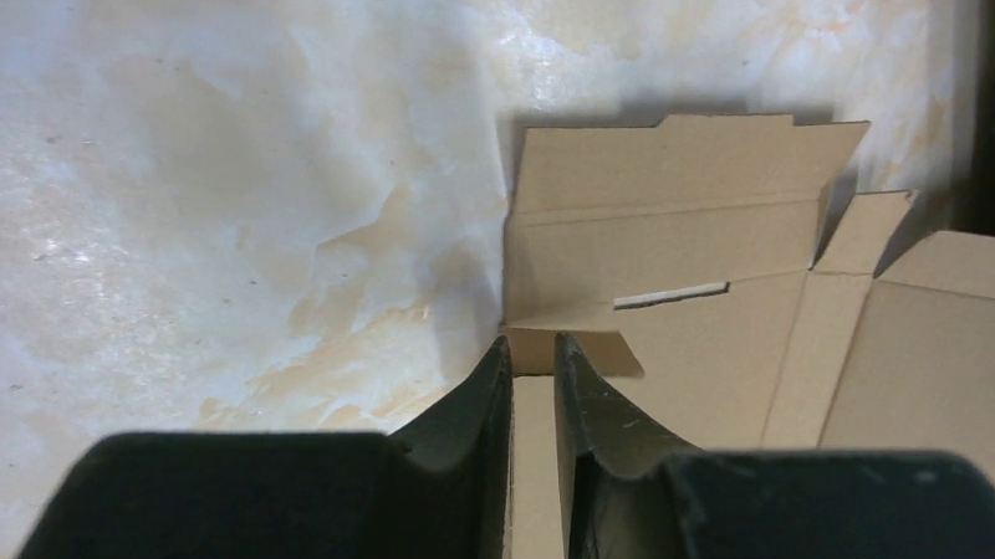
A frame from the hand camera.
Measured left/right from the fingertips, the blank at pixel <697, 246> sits 5.7 centimeters right.
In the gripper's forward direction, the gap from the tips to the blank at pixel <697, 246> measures 5.0 centimeters.
